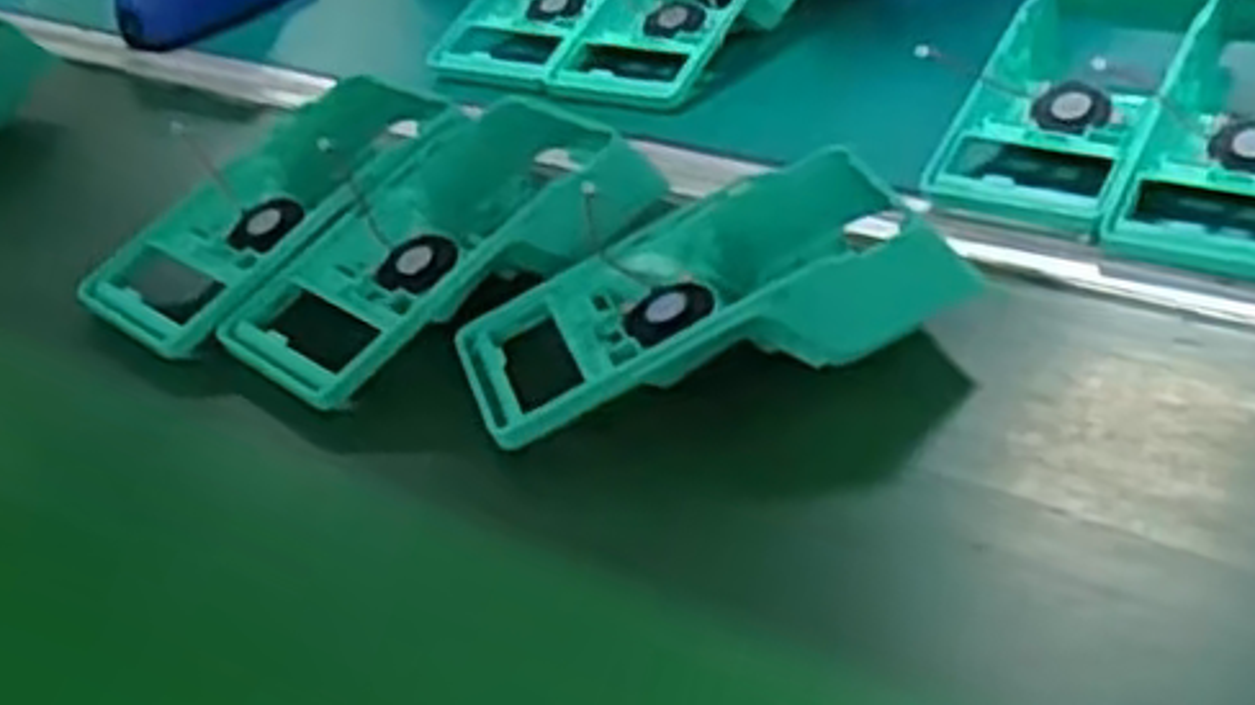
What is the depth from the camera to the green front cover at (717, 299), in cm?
58.5
